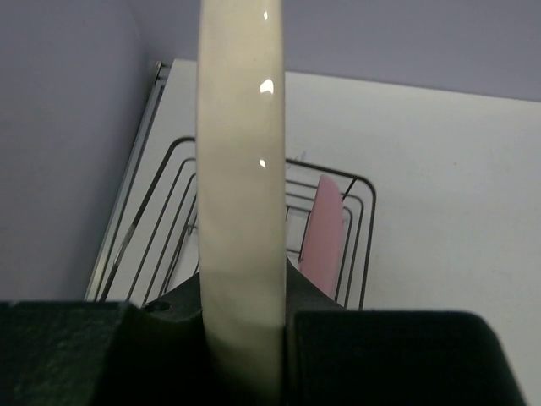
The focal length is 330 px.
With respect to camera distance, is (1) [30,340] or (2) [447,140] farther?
(2) [447,140]

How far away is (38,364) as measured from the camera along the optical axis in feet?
0.101

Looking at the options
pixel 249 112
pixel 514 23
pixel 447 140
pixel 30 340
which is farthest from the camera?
pixel 447 140

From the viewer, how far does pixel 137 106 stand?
569mm

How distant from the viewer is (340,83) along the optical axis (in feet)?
1.887

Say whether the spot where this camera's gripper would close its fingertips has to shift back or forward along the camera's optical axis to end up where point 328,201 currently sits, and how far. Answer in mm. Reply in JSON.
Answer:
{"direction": "forward", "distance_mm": 128}

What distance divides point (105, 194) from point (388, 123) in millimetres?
465

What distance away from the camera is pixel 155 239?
469mm

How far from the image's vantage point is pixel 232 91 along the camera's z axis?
68mm

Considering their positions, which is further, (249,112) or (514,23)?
(514,23)

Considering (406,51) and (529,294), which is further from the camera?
(406,51)

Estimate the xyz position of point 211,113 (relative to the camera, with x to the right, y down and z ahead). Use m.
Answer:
(-0.012, -0.019, 0.068)

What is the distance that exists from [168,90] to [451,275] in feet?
1.737

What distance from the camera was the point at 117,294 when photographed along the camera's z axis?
0.440 m

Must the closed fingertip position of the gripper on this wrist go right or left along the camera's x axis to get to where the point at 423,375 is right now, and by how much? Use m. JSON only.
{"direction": "right", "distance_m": 0.020}

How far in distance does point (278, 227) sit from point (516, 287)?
1.708 ft

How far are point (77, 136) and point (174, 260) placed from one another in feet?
0.673

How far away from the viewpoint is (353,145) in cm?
53.1

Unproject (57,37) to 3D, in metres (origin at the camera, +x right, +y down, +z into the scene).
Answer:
(-0.237, -0.187, 0.366)

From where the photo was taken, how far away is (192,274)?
452 millimetres

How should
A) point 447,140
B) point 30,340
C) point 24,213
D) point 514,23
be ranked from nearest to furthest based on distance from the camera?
point 30,340
point 24,213
point 514,23
point 447,140

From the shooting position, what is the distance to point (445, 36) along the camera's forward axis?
472 mm

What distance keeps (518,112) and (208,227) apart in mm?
679

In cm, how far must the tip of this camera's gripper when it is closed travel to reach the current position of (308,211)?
34.4

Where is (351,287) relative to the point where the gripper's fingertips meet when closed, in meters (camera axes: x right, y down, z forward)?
(0.117, 0.093, 0.298)

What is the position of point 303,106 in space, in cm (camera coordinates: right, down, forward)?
(5.8, -16.5, 55.7)
